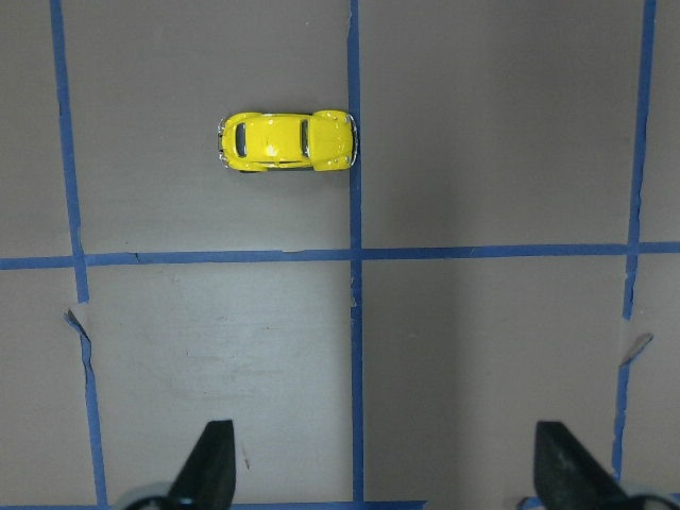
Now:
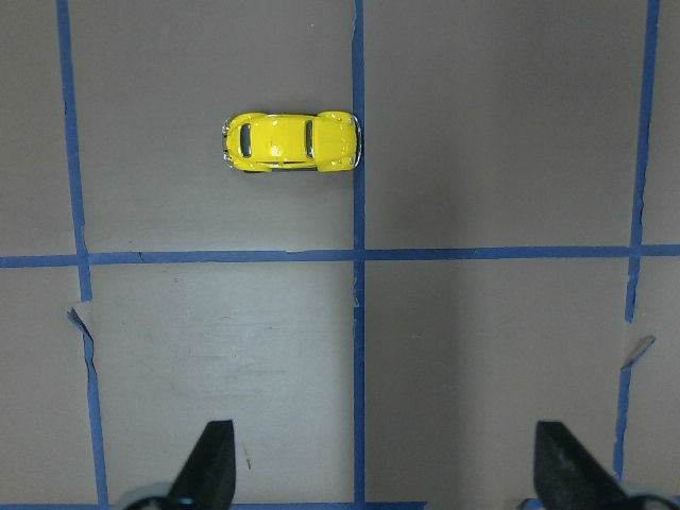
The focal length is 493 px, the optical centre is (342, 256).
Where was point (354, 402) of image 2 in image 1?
[352, 401]
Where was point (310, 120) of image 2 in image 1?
[306, 119]
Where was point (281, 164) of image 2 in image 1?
[276, 163]
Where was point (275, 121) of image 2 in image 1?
[270, 121]
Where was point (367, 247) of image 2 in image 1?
[364, 246]
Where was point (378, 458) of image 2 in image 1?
[377, 457]
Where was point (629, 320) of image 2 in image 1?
[627, 317]
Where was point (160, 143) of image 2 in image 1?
[156, 144]
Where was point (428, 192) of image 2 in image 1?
[425, 191]
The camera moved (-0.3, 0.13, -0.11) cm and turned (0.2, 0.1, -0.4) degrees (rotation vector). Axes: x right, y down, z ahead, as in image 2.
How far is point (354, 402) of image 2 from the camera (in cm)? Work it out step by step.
Match in image 1: (352, 401)
Lens distortion: small
With the camera's turn undone = (352, 401) rotated by (-0.2, -0.1, 0.4) degrees = (350, 403)
Disparity in x = 350 - 354 = -4 px, too small to triangulate
Estimated depth ≈ 45.0 cm
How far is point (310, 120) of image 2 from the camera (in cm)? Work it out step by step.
Match in image 1: (306, 119)
Lens distortion: small
With the camera's turn undone = (306, 119) rotated by (-0.2, -0.1, 0.4) degrees = (306, 121)
Disparity in x = 306 - 310 = -4 px, too small to triangulate
Estimated depth ≈ 38.7 cm
